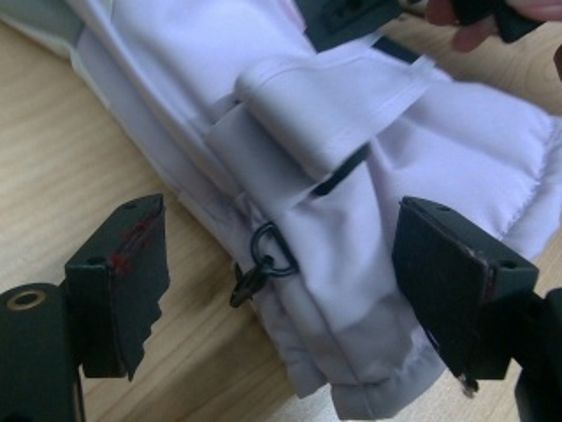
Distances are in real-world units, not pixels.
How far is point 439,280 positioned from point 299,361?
39 mm

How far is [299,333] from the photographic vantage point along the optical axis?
0.316 feet

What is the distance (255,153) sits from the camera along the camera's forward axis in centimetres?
8.7

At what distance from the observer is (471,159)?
128 mm

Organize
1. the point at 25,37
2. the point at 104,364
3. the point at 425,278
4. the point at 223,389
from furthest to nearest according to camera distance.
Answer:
the point at 25,37
the point at 223,389
the point at 425,278
the point at 104,364

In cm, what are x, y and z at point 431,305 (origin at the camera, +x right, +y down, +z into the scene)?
(3.2, 2.0, 8.6)

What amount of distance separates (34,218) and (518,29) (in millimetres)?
200

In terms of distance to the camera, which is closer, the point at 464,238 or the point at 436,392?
the point at 464,238

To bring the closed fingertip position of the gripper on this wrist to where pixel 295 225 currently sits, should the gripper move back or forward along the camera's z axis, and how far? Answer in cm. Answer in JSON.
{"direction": "back", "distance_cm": 2.0}

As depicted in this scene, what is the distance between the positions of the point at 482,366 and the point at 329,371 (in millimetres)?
34

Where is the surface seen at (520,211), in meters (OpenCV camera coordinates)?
(0.074, 0.000, 0.125)

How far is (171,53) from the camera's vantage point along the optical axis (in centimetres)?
10.4

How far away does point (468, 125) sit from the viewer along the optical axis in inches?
5.21

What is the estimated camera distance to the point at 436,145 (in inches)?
5.10

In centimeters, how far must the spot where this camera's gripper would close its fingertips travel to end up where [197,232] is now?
3.3

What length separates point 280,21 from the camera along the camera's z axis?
125mm

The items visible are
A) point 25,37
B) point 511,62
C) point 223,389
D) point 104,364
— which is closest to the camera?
point 104,364

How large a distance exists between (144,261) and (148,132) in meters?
0.065

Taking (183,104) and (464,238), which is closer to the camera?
(464,238)

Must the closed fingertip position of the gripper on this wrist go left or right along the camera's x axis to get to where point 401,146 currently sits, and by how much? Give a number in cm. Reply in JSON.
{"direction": "right", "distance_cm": 4.0}

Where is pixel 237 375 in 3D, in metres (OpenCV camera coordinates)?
(-0.013, 0.050, 0.116)

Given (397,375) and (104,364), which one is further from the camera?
(397,375)

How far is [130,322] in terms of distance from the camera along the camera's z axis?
0.230ft

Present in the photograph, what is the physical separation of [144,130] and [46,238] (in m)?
0.047

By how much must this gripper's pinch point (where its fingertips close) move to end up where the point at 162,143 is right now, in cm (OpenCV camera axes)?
(-3.8, -3.0, 0.8)

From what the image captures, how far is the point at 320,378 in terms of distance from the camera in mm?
96

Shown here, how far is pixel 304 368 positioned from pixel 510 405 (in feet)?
0.292
